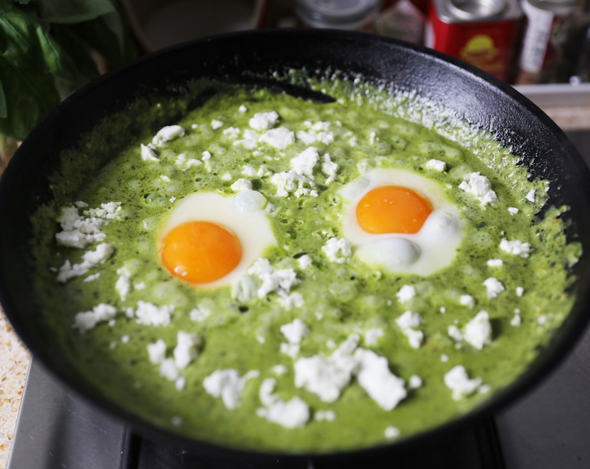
### How wide is the egg at (x=400, y=221) where the fingers would close on it? Answer in metres. Number only.
0.06

### narrower than 0.06 m, the orange yolk at (x=200, y=252)? Return a boolean.
True

### Let me check the distance from the orange yolk at (x=200, y=252) to the crumbled feta cheese at (x=327, y=371). Answer in metres. Number only.
0.09

### Of the feta cheese crumble at (x=461, y=382) and the egg at (x=400, y=221), which has the smaller depth?
feta cheese crumble

